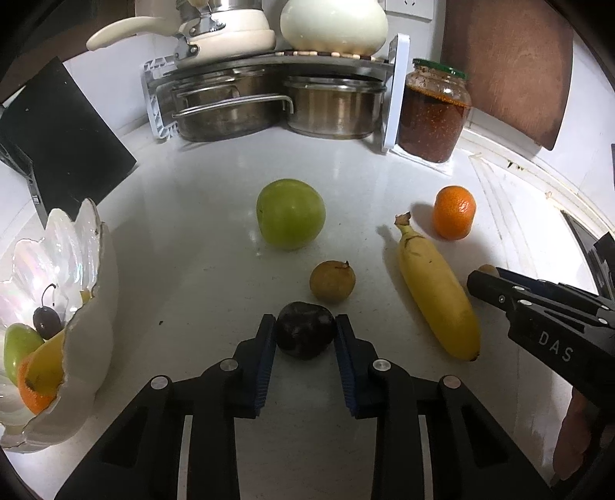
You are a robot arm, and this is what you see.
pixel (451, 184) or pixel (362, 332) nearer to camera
Pixel (362, 332).
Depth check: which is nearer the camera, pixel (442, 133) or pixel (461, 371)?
Pixel (461, 371).
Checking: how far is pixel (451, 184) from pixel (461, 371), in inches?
9.3 inches.
